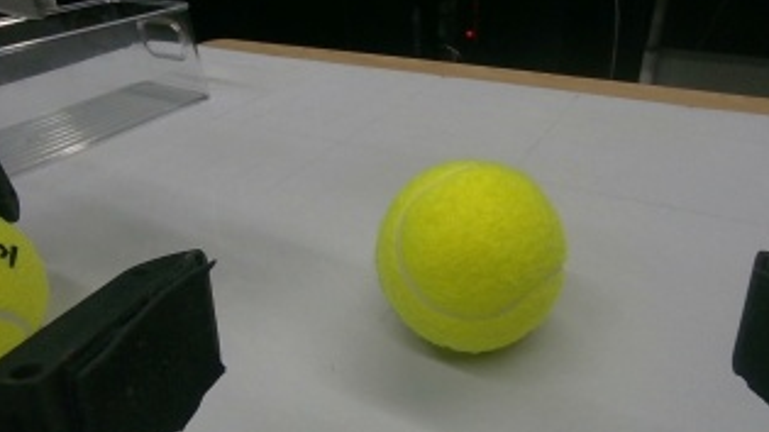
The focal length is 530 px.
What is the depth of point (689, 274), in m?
0.231
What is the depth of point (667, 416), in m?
0.172
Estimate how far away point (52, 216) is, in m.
0.289
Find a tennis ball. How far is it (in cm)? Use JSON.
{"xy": [469, 257], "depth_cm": 15.6}
